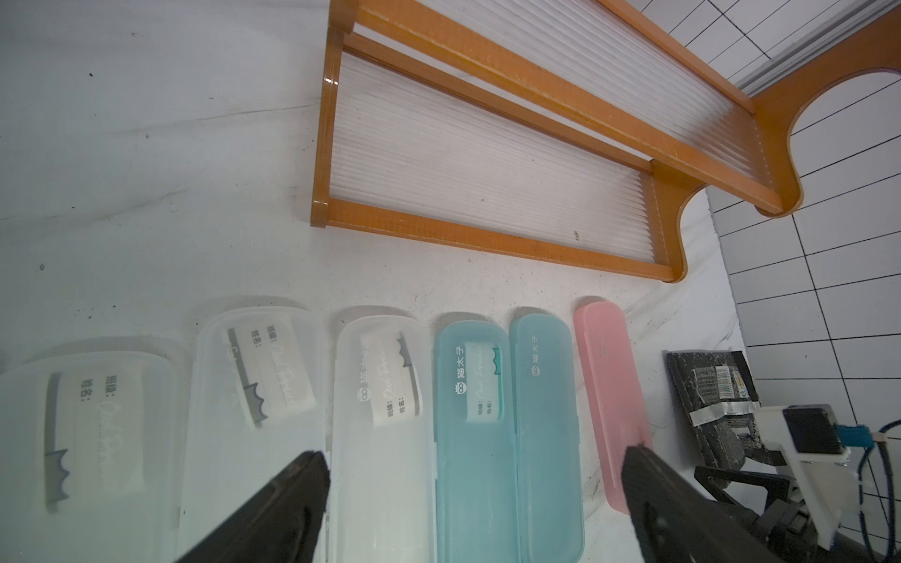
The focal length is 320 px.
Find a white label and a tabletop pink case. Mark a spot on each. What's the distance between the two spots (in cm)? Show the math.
White label: at (273, 376), depth ≈ 22.4 cm
Tabletop pink case: at (599, 319), depth ≈ 39.3 cm
Offset in the image plane ≈ 30.5 cm
Depth offset = 39.3 − 22.4 = 16.9 cm
Total distance = √(offset in the image plane² + depth offset²) = √(30.5² + 16.9²) = 34.9 cm
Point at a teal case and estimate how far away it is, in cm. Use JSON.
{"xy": [549, 479], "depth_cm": 30.1}
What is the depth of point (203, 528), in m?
0.191
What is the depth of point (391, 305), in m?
0.278
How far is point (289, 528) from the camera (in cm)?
7.1
